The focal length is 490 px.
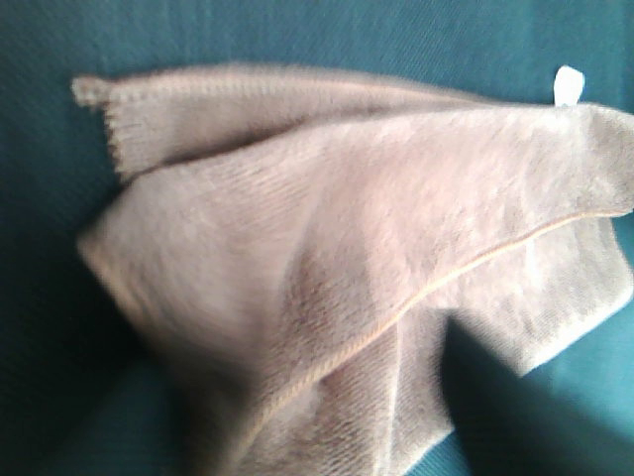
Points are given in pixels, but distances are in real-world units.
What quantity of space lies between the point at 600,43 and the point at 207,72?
0.286 meters

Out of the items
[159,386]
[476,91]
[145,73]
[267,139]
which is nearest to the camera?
[159,386]

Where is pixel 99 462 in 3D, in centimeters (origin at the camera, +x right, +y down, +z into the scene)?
(-2.7, 3.0, 6.1)

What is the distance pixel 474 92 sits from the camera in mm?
208

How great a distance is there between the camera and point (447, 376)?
0.098 m

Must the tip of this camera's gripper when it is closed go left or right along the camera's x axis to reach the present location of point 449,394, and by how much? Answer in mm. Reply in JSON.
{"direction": "right", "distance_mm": 27}

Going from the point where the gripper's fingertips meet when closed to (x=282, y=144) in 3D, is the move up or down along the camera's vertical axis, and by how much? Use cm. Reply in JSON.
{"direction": "up", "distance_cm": 5.1}

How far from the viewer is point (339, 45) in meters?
0.151

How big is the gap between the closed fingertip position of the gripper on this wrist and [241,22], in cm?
8.4

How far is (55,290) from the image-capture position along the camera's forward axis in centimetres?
9.6

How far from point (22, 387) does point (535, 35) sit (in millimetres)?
252

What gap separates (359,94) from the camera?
0.509 feet

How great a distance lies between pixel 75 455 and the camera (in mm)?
62

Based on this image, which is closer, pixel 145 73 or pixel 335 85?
pixel 145 73

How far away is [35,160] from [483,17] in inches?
7.24

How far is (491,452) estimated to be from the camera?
0.077 m

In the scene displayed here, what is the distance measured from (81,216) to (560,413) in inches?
3.66

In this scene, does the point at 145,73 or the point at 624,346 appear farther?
the point at 624,346

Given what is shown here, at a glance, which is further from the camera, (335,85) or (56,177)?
(335,85)

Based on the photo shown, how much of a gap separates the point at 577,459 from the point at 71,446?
65 mm

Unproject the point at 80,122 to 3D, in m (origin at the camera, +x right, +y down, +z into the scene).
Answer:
(-0.047, -0.019, 0.099)

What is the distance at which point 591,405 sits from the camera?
0.342 metres

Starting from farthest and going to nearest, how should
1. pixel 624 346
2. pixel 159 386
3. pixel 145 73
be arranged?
pixel 624 346 → pixel 145 73 → pixel 159 386

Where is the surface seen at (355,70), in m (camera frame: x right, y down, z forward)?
(0.013, -0.047, 0.157)

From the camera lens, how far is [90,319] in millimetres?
100

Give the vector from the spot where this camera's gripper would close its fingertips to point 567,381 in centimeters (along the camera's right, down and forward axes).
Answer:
(15.6, 7.0, 18.4)

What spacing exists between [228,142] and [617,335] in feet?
1.227
